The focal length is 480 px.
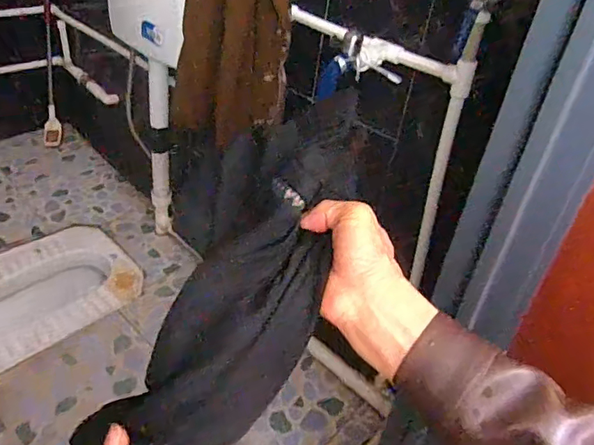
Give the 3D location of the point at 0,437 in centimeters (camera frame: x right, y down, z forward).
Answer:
(-54.5, 38.4, 95.7)

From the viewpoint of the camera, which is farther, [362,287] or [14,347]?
[14,347]

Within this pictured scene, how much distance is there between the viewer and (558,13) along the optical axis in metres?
0.342

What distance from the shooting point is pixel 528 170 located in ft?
1.353

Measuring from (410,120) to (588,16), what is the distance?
456 mm

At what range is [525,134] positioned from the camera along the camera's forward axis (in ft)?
1.322

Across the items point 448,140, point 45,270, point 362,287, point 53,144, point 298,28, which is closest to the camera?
point 362,287

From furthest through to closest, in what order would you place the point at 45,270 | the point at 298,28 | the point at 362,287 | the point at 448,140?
the point at 45,270 > the point at 298,28 > the point at 448,140 > the point at 362,287

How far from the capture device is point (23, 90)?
154.3 centimetres

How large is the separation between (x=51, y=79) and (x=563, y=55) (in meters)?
1.617

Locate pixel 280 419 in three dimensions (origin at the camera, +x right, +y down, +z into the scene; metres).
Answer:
(-0.033, 0.385, 1.039)

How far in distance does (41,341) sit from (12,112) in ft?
2.770

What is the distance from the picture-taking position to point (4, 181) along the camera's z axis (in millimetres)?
1482

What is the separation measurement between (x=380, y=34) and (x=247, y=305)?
1.886 feet

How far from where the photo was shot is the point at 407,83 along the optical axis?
75.3cm

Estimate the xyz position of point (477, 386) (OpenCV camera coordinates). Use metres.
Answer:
(0.108, 0.095, 0.307)

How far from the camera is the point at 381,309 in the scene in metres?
0.331

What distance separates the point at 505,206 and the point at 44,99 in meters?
1.595

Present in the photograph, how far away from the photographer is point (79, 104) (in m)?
1.612

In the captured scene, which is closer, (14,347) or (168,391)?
(168,391)

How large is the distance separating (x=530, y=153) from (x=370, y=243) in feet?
0.573

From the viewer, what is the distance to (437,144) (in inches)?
30.03

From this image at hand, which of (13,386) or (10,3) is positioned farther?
(10,3)
